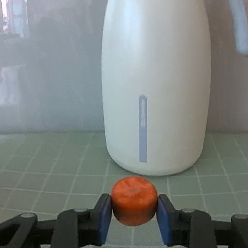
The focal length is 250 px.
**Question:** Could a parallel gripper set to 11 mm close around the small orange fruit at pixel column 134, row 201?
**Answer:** no

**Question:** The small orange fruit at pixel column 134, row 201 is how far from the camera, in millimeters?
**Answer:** 118

